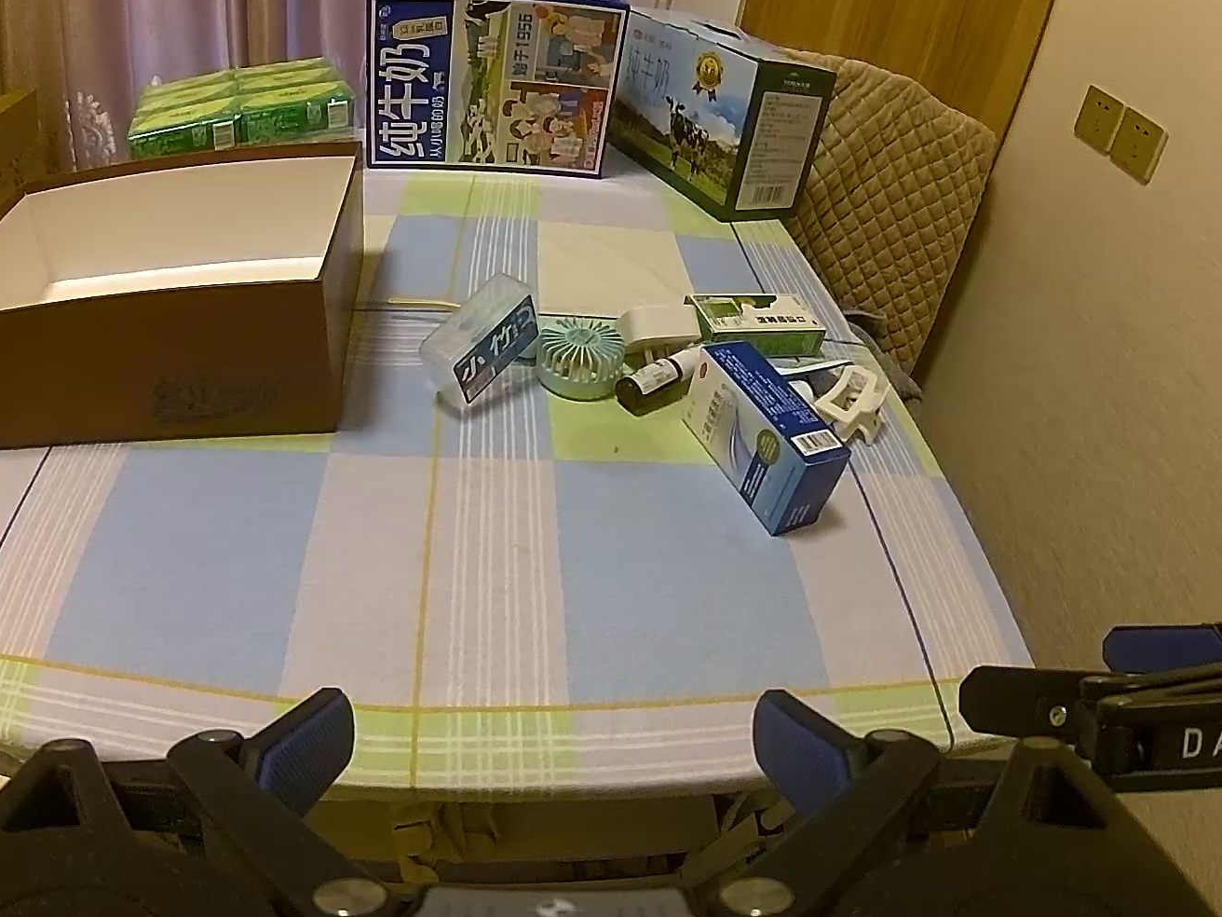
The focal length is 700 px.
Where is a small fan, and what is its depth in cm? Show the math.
Pixel: (582, 362)
Edges: (536, 361), (624, 361)
Apparent span = 624 - 536 = 88 px
True span ≈ 6.3 cm
Distance = focal length · true span / apparent span = 700 · 6.3 / 88 = 50.1 cm
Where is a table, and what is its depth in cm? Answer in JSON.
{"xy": [480, 609], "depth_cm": 36.9}
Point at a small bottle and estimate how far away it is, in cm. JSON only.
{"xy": [652, 385], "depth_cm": 48.0}
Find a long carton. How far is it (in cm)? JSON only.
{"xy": [768, 436], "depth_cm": 40.5}
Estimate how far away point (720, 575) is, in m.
0.402
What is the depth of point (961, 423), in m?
1.048
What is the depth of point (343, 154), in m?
0.510
